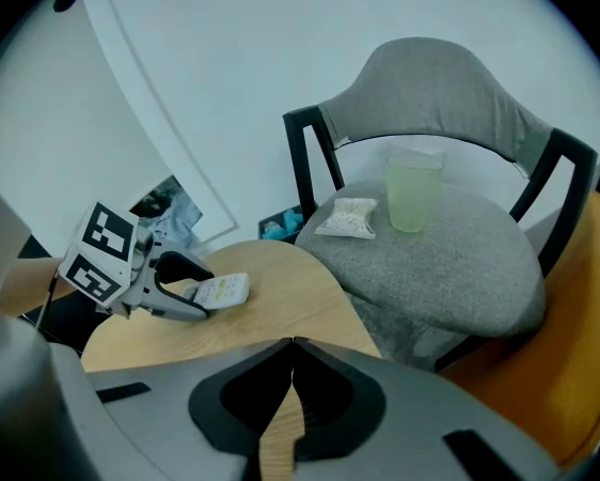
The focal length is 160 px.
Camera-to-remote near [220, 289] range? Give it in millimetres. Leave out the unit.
207
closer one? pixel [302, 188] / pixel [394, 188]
pixel [394, 188]
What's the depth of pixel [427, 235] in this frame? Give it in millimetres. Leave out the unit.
207
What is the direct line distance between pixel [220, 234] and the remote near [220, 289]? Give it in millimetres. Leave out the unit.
601
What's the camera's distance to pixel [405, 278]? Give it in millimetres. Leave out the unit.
172
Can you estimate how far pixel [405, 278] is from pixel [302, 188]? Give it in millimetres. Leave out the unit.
249
